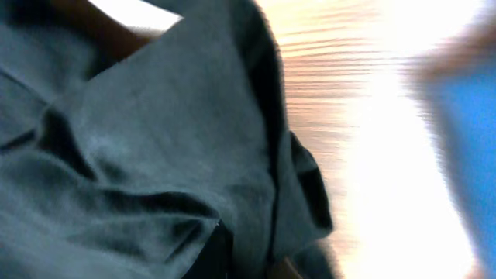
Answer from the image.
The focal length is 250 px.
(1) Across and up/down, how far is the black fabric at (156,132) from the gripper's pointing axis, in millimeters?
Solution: 46 millimeters to the left, 21 millimeters up
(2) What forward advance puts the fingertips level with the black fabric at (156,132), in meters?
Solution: 0.045 meters
